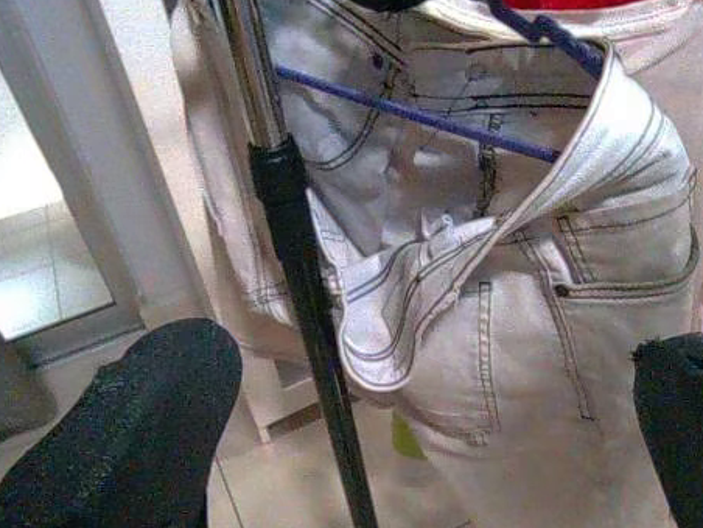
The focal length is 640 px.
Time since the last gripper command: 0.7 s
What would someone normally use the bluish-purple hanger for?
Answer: Hanging up clothes
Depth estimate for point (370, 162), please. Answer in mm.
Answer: Approximately 432 mm.
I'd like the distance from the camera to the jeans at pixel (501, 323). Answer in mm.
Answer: It's about 366 mm away.
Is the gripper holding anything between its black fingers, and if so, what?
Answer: Nothing, it isn't gripping anything
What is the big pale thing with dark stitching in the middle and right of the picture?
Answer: It is a pair of white jeans.
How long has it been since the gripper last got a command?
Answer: 0.7 s
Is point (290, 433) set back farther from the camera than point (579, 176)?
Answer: yes
